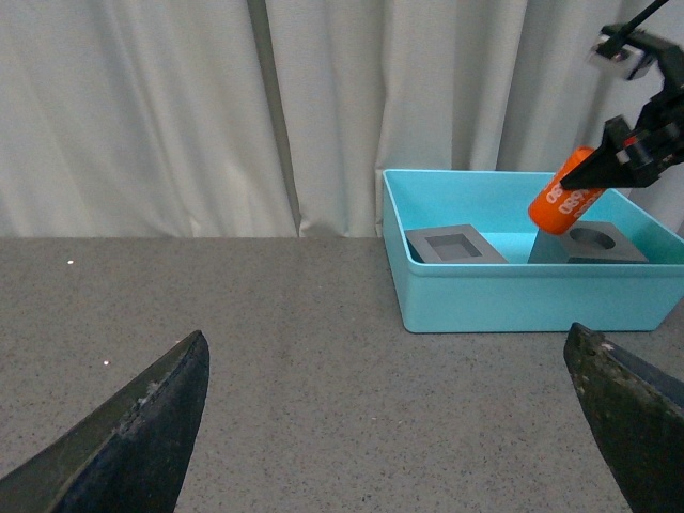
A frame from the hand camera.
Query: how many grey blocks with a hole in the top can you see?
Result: there are two grey blocks with holes.
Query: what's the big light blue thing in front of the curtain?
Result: it's an open-topped plastic bin.
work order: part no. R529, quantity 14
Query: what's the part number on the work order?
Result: part no. R529
Query: distance from camera to the box at column 514, row 306?
Result: 45.8 centimeters.
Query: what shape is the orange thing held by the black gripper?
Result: it's a cylinder.
